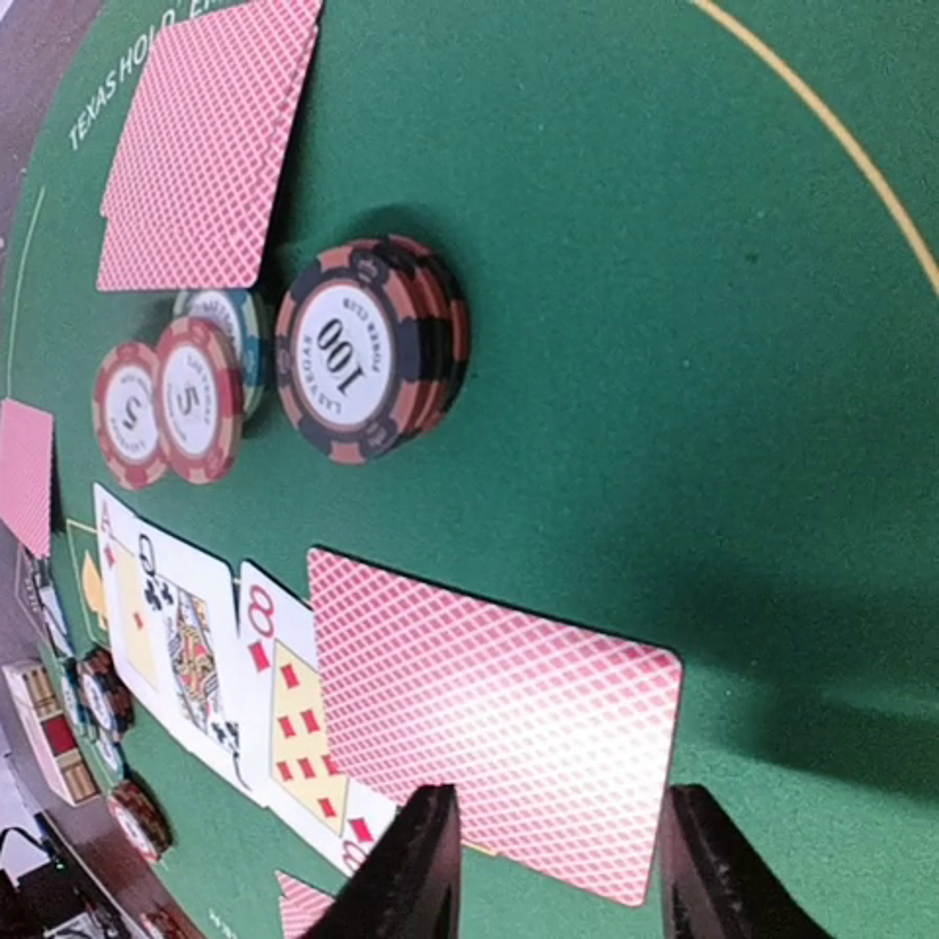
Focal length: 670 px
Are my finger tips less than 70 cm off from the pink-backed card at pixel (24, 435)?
yes

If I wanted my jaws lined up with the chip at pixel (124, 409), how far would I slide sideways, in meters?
left by 0.120

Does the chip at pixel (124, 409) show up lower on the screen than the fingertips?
no

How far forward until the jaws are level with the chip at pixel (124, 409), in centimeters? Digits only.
8.8

